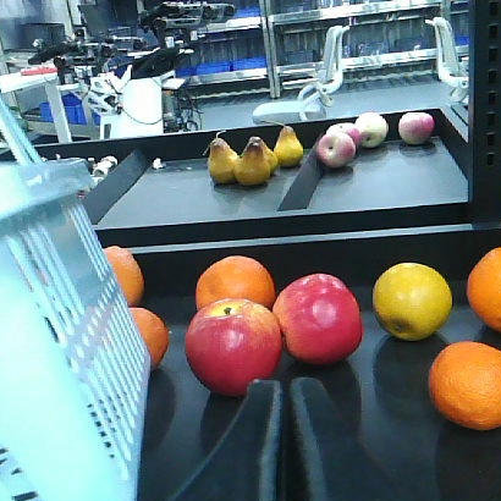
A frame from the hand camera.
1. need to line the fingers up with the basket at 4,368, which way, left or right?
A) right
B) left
B) left
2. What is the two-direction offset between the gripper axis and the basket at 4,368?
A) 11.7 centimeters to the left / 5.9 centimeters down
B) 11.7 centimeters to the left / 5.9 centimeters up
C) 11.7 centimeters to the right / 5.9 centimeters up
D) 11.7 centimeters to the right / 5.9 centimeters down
A) 11.7 centimeters to the left / 5.9 centimeters down
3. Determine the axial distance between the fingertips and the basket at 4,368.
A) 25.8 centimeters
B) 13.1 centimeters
B) 13.1 centimeters
